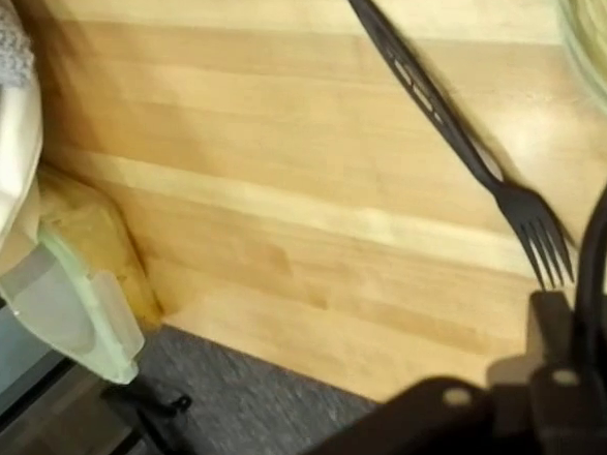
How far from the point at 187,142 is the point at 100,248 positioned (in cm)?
16.0

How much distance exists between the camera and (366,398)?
0.583 meters

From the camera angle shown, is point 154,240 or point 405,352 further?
point 154,240

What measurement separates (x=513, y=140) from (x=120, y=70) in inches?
10.62

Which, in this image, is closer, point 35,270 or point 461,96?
point 461,96

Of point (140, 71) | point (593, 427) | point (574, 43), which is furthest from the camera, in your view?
point (140, 71)

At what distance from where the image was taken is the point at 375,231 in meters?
0.437

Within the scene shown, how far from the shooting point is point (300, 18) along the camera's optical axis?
0.369 m

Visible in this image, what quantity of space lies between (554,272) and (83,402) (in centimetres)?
388.9

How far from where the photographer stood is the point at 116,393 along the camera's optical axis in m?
4.140

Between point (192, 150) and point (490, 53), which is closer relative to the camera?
point (490, 53)

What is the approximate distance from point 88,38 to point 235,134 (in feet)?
0.372

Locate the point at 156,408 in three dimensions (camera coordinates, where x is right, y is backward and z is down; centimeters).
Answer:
(-77.2, -425.6, 98.1)

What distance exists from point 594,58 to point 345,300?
313 mm

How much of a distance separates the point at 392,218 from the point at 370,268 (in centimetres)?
5.3

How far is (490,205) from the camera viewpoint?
364mm

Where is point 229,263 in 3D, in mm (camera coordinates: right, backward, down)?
(-53, -575, 27)

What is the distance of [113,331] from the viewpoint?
2.109ft

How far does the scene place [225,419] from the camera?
3.989 m

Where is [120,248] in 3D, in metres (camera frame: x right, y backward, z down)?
(-0.143, -0.644, 0.018)

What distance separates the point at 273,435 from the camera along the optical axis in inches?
147.35

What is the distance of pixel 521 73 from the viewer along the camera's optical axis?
0.305 m

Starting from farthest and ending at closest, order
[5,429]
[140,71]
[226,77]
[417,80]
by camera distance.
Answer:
1. [5,429]
2. [140,71]
3. [226,77]
4. [417,80]
